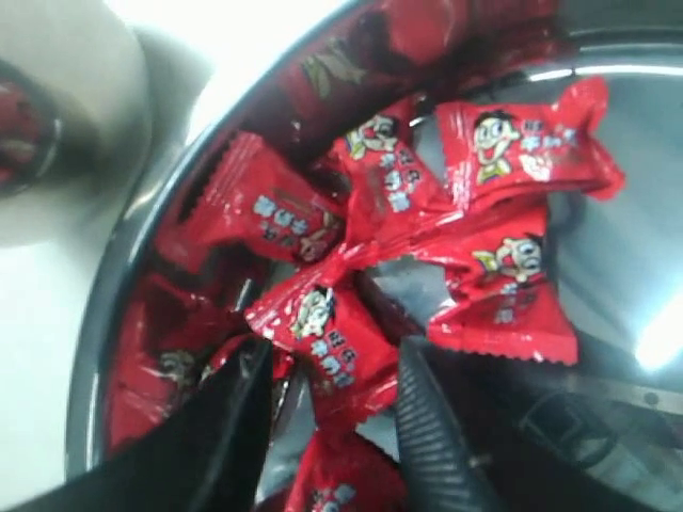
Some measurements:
<question>Looking at the image, how far left or right of the fingertips is the red candy seen at (506, 152) in millimeters? Answer in JSON. Positive means right.</question>
<answer>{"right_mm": 34}</answer>
<question>camera view, up or down, to get the fingers pointed at the red candy seen at (506, 152)
Answer in JSON.</question>
<answer>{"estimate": "up"}</answer>
<question>depth from camera for the red candy seen at (506, 152)
(in millimeters) Answer in JSON.</question>
<answer>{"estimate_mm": 107}</answer>
